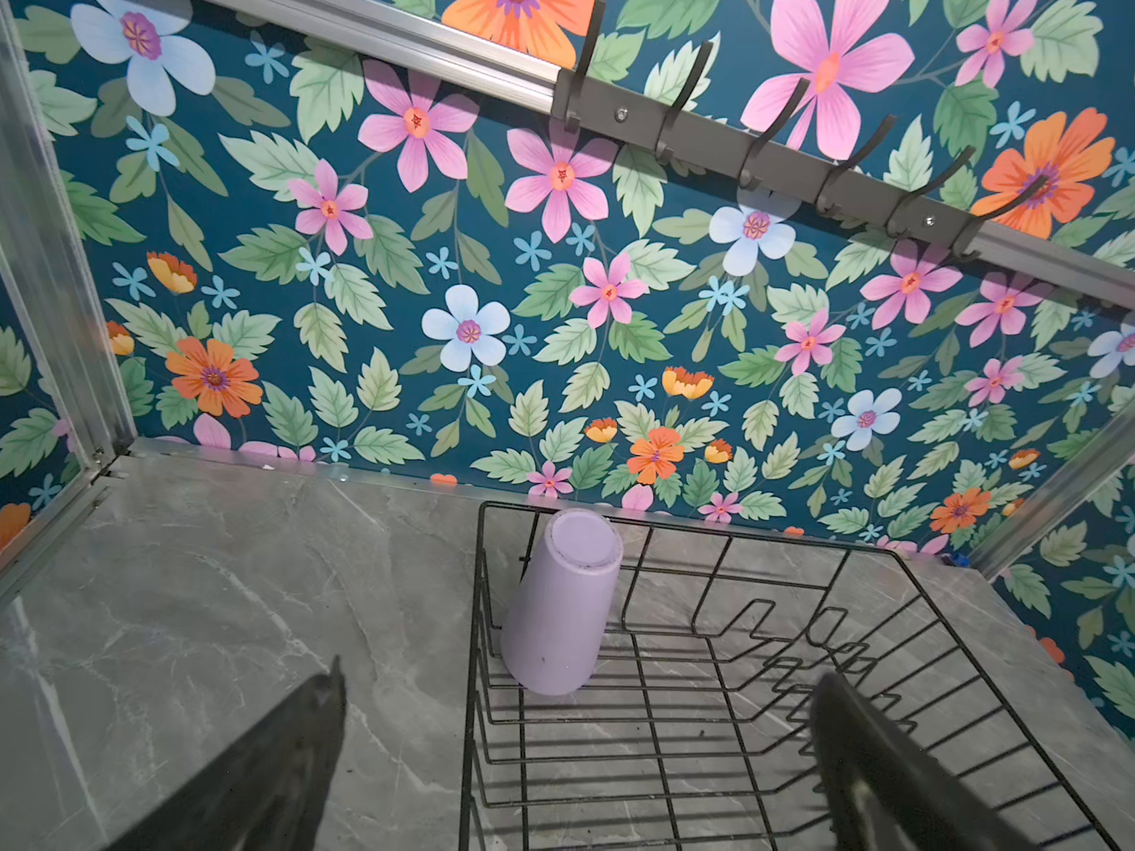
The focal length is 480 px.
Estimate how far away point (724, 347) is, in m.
0.530
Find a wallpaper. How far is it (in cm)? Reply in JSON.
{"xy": [16, 480], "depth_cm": 43.4}
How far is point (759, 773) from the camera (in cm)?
41.1
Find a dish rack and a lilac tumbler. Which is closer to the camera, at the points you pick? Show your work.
Dish rack: at (669, 757), depth ≈ 40.0 cm
Lilac tumbler: at (560, 610), depth ≈ 34.5 cm
Compare the depths: 34.5 < 40.0
Closer: lilac tumbler
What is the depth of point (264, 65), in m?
0.358
